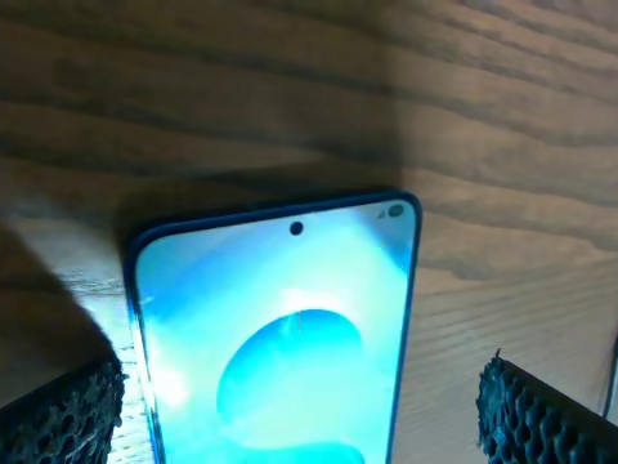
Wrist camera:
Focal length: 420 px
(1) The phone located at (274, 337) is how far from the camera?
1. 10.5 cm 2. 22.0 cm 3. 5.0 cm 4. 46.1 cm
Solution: 1
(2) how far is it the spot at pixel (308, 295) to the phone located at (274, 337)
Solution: 1.3 cm
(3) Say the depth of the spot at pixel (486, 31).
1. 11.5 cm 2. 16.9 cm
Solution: 1
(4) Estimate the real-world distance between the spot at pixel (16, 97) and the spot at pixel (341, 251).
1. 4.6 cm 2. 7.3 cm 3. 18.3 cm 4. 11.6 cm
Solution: 2
